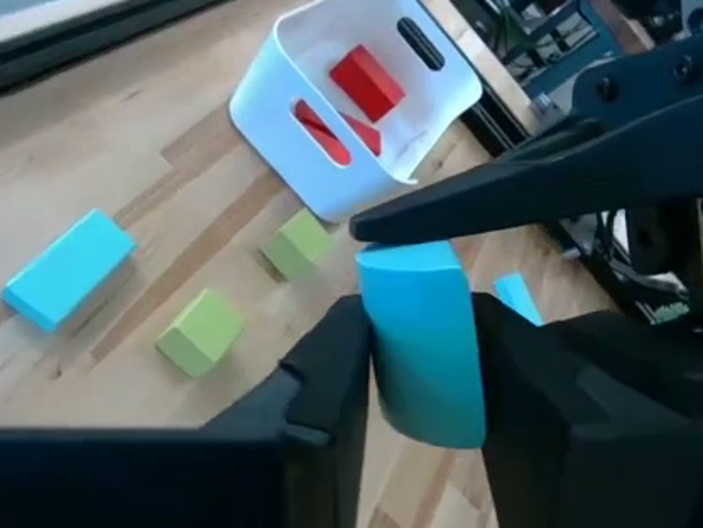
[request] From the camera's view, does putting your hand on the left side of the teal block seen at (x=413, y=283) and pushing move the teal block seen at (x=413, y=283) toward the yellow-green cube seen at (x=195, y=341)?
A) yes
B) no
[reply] B
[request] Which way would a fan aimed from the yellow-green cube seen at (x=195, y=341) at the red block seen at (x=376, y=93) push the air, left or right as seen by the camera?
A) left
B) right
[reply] B
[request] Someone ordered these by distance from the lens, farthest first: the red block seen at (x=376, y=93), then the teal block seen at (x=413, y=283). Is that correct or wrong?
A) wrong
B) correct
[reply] B
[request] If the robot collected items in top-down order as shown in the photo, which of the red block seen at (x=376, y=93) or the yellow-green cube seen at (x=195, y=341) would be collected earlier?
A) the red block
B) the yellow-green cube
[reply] A
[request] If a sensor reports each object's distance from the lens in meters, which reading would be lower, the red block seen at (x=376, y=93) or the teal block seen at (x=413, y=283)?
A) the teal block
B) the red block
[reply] A
